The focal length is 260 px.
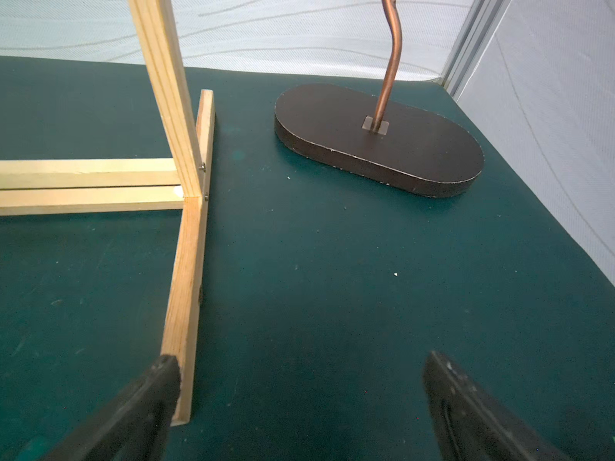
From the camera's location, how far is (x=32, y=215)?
18.8 cm

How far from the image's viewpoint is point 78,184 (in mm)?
190

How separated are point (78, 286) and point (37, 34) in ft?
1.27

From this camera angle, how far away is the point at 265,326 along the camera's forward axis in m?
0.17

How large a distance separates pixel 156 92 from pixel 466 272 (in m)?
0.24

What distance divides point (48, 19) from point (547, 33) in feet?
2.03

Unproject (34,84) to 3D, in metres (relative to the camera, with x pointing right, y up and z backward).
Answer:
(-0.322, 0.160, -0.288)

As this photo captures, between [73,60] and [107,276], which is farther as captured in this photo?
[73,60]

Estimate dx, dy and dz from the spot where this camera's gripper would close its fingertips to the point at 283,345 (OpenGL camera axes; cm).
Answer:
(-1.2, -1.7, -6.5)

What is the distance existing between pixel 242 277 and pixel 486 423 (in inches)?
5.84

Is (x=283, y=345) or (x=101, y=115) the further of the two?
(x=101, y=115)

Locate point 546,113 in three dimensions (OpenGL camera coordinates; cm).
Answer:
(28.1, 12.9, -31.3)

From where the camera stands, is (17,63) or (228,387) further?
(17,63)

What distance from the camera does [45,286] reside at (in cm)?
16.0

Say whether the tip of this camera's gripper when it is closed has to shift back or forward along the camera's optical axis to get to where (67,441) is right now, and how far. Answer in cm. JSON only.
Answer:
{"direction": "back", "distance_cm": 3.6}

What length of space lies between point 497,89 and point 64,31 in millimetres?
597

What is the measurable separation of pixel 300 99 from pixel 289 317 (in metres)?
0.24

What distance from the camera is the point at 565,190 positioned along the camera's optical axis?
296 mm

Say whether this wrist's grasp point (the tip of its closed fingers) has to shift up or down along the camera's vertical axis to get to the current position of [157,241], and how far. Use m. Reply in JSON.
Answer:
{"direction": "up", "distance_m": 0.041}

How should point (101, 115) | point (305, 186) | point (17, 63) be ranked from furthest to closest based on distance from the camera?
point (17, 63)
point (101, 115)
point (305, 186)

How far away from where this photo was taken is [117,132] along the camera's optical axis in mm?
257

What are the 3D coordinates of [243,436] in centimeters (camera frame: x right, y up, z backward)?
(-3.3, -9.8, -13.3)

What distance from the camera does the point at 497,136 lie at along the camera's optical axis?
1.215ft

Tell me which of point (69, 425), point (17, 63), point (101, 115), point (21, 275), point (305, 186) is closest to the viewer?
point (69, 425)

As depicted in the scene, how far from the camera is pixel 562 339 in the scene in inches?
7.57

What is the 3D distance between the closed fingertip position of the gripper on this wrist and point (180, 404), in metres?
0.07

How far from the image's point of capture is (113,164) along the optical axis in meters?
0.18
